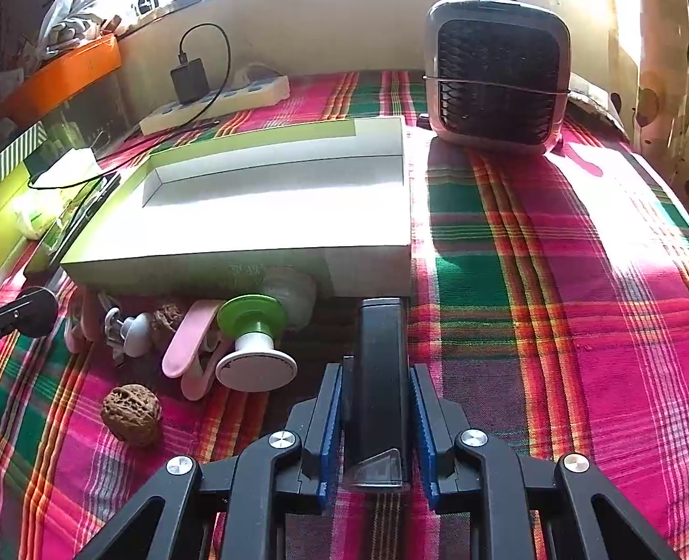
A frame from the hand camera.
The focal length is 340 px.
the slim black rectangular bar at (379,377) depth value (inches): 4
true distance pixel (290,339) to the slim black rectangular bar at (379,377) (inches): 3
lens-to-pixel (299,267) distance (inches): 6
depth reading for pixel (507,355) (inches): 5
